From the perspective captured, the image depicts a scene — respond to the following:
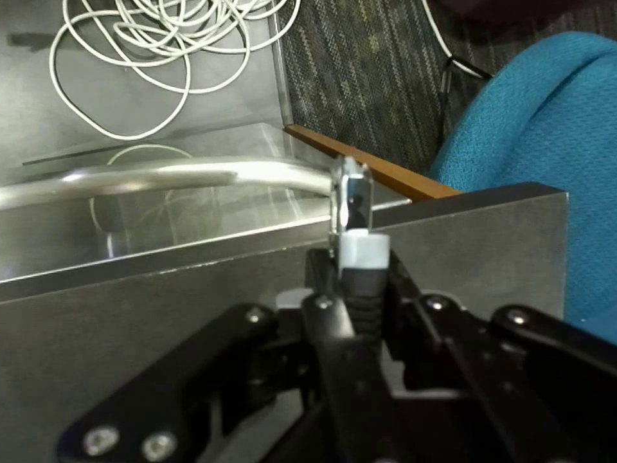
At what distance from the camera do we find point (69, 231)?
36.7 centimetres

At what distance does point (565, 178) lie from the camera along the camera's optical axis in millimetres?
877

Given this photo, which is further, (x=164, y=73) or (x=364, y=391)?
(x=164, y=73)

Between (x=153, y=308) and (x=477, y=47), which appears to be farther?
(x=477, y=47)

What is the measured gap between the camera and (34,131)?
1.007 meters

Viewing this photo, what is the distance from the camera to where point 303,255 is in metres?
0.307

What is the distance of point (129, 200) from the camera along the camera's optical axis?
366 mm

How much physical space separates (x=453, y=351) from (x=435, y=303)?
0.092 feet

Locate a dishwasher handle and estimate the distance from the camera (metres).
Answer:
[146,177], 0.347 metres

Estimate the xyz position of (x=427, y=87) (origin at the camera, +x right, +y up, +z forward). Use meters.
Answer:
(0.296, 0.361, 1.212)

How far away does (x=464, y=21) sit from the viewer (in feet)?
3.918

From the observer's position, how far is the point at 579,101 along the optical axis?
83.7 cm

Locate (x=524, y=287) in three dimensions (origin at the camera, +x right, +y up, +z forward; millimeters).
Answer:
(154, -40, 353)

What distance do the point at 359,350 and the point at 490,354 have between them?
0.027m

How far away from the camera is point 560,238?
1.138 ft

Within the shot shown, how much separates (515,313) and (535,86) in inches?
27.22

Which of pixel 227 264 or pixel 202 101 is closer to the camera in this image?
pixel 227 264

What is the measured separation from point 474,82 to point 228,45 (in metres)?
0.630
